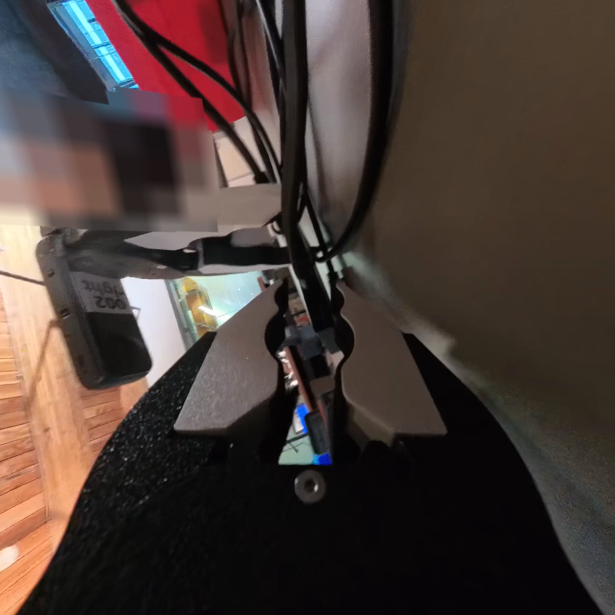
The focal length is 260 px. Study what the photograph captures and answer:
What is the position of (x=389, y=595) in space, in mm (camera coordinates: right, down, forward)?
(12, 42, 38)

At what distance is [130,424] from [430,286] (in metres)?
0.091

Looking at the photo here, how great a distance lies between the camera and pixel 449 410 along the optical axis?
0.068 meters

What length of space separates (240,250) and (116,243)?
0.084m

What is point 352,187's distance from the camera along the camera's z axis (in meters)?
0.108

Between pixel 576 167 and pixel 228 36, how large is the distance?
1.050ft

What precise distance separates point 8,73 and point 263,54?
0.133m

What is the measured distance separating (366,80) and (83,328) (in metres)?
0.197

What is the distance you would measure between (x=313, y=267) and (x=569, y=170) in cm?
12.0

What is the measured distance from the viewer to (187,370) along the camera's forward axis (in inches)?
3.10

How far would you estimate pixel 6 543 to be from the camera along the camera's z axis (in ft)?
6.543

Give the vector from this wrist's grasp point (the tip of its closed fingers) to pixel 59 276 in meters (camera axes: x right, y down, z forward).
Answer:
(-0.159, -0.004, 0.013)

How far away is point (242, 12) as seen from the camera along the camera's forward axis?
17.2 cm

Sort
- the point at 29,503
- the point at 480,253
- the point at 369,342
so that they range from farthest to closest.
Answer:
the point at 29,503, the point at 369,342, the point at 480,253

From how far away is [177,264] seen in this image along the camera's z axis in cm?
18.8

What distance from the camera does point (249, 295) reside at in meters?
4.138

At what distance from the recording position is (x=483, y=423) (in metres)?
0.065

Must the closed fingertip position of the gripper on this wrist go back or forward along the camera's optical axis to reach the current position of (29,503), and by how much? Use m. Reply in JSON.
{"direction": "forward", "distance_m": 2.075}

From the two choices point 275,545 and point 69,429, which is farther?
point 69,429

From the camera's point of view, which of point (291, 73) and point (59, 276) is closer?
point (291, 73)

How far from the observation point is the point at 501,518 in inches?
1.93

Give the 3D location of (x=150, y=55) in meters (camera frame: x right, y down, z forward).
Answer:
(-0.152, -0.244, 0.250)

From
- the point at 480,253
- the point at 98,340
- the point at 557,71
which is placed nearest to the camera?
the point at 557,71

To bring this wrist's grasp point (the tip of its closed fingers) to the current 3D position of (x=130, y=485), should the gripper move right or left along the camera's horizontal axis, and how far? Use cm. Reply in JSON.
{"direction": "left", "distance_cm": 3.7}

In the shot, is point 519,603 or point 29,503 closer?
point 519,603

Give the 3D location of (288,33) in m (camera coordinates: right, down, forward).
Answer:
(-0.005, -0.074, 0.069)

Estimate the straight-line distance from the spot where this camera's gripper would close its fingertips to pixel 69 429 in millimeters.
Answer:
3458
